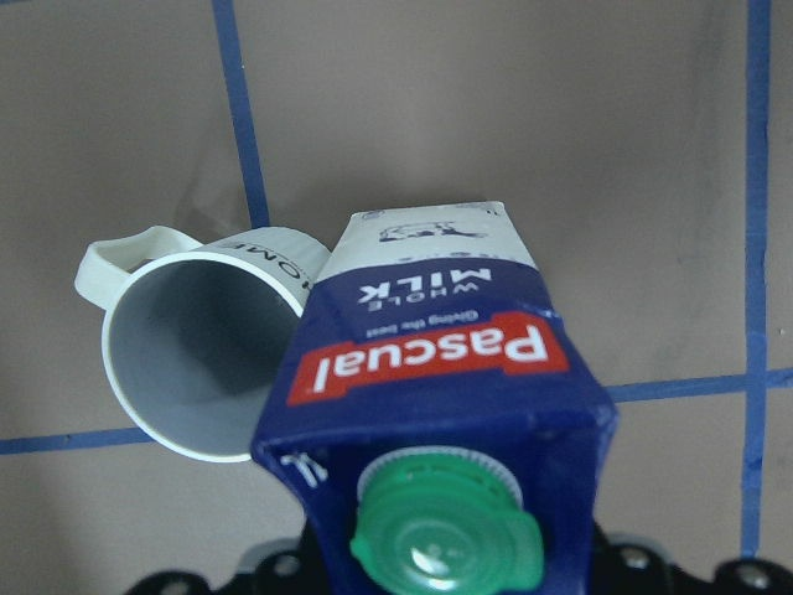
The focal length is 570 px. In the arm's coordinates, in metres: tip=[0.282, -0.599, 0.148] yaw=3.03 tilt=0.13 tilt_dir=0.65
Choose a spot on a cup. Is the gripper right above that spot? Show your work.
Cup: pixel (202, 316)
Where the gripper would land: (449, 357)
Offset right in the picture ≈ -0.122 m
Offset up in the picture ≈ 0.028 m
Picture right, in the arm's axes = (cos(yaw), sin(yaw)) = (cos(3.03), sin(3.03)) = (-0.994, 0.111)
Picture up, in the arm's axes = (-sin(yaw), cos(yaw)) = (-0.111, -0.994)
Move = offset right × picture right + offset up × picture up = -0.122 × (-0.994, 0.111) + 0.028 × (-0.111, -0.994) = (0.118, -0.041) m
Target = tip + move = (0.282, -0.599) + (0.118, -0.041) = (0.400, -0.640) m
Distance to move = √(0.118² + (-0.041)²) = 0.125 m
Lined up (within 0.02 m)? 0.125 ≥ 0.02, so no
